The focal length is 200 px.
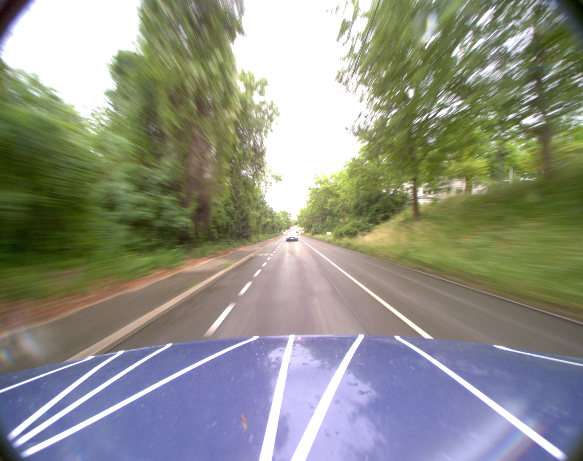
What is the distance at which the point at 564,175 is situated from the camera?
28.1 ft

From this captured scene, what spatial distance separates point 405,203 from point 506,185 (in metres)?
10.9

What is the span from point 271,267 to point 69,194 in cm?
669

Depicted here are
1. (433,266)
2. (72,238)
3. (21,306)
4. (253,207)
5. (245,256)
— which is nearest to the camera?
(21,306)

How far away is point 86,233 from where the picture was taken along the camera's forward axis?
19.1ft

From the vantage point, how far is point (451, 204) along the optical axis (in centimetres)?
1406

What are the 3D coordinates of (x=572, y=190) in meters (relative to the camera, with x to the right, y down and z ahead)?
(10.00, -1.49, 7.30)

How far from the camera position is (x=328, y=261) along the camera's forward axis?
36.0 feet

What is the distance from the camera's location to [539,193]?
342 inches

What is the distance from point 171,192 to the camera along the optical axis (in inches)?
355

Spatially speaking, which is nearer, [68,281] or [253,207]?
[68,281]

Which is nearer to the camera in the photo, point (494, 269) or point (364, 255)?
point (494, 269)

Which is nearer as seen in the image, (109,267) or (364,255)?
(109,267)

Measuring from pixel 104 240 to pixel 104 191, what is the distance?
2078 millimetres

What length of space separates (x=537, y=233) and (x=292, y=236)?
25.2 metres

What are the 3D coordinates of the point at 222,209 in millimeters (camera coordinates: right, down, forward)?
(-5010, -1657, 14696)

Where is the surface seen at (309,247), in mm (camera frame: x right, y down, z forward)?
(1567, 1411, 19056)

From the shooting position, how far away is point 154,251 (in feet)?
26.9

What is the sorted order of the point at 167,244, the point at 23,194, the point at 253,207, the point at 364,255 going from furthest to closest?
1. the point at 253,207
2. the point at 364,255
3. the point at 167,244
4. the point at 23,194

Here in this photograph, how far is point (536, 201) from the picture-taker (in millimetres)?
8616

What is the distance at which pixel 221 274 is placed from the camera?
25.2ft

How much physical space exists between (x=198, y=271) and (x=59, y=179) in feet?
16.1

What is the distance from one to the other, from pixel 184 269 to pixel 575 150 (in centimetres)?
2956
